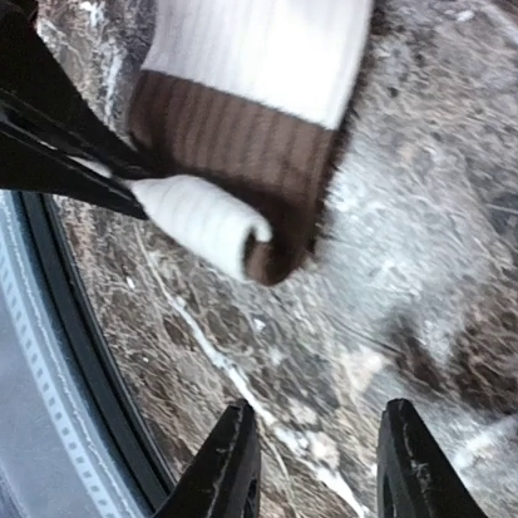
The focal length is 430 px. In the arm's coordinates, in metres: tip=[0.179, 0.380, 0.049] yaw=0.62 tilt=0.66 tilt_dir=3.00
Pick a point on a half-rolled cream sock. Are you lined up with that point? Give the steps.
Half-rolled cream sock: at (243, 89)
Spot straight below the gripper: (392, 363)
Offset right in the image ≈ -0.046 m
Offset up in the image ≈ 0.077 m
Image right, in the arm's axes = (cos(yaw), sin(yaw)) = (cos(0.62), sin(0.62)) = (0.814, 0.581)
Image up, in the arm's axes = (-sin(yaw), cos(yaw)) = (-0.581, 0.814)
Move = offset right × image right + offset up × image up = -0.046 × (0.814, 0.581) + 0.077 × (-0.581, 0.814) = (-0.082, 0.036) m
Goal = tip + move = (0.179, 0.380) + (-0.082, 0.036) = (0.097, 0.416) m
Distance to move = √((-0.082)² + 0.036²) = 0.090 m
Lined up (within 0.02 m)? 0.090 ≥ 0.02, so no
